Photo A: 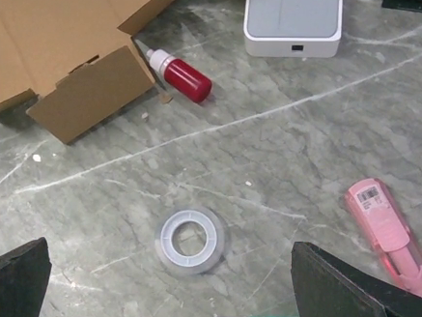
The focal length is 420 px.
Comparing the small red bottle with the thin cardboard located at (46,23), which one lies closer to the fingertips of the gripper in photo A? small red bottle
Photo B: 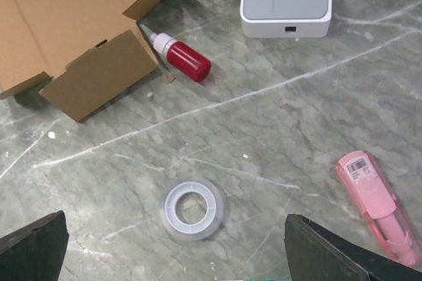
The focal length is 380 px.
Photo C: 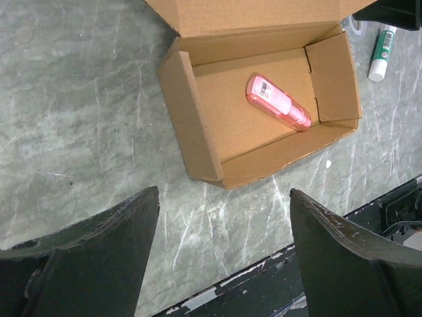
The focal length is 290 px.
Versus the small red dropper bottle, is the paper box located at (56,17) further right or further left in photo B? left
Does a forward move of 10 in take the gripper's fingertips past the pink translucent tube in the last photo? yes
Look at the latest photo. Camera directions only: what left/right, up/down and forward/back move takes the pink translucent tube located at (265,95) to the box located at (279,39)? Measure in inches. 0 to the right; 2 up; 0 back
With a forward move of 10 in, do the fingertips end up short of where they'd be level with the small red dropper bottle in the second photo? no
